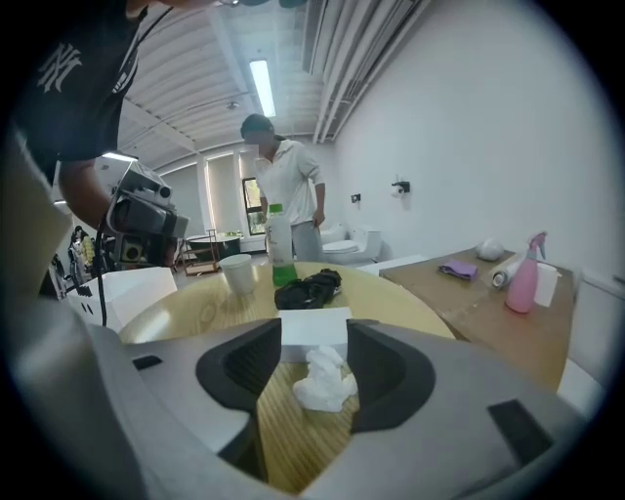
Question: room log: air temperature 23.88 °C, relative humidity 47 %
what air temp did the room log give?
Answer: 23.88 °C

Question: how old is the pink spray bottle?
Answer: can't tell from a photo

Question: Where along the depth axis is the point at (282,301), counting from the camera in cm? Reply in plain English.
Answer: 22.5 centimetres or so.

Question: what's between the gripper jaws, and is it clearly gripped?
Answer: crumpled white tissue-like item, can't tell if gripped

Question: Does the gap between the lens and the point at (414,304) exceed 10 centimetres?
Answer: Yes.

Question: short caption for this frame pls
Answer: Gripper view of a cluttered round table indoors

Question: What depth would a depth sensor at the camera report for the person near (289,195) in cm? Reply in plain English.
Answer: Roughly 89.3 centimetres.

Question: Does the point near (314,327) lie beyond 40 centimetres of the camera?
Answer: No.

